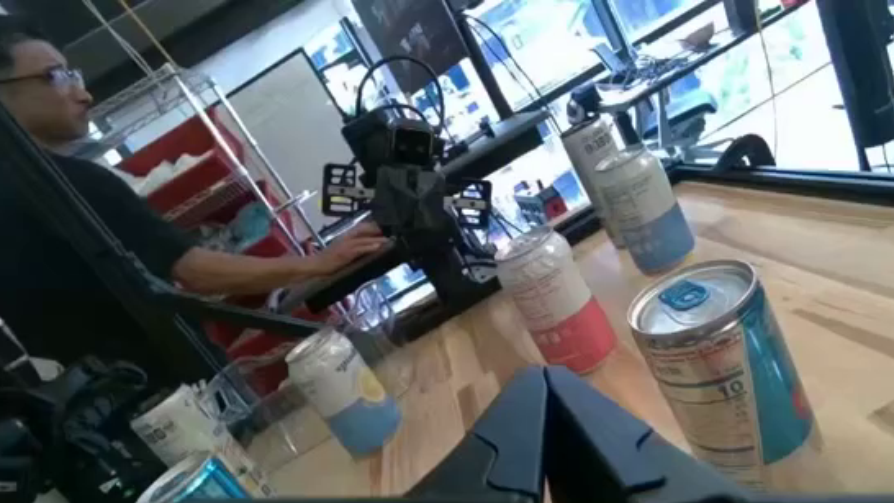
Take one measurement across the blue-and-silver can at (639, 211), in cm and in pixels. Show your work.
True size ≈ 6.6 cm
Endpoints: (612, 224), (675, 196)
Apparent size = √((675 − 612)² + (224 − 196)²) = 69 px
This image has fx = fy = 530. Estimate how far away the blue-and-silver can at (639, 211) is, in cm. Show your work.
Distance = focal length × true size ÷ apparent size = 530 × 6.6 ÷ 69 = 50.7 cm
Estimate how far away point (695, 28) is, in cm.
257.0
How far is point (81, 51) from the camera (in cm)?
324.2
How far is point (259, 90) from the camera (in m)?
2.897
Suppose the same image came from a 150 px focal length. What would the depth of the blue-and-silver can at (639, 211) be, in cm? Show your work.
Distance = focal length × true size ÷ apparent size = 150 × 6.6 ÷ 69 = 14.3 cm
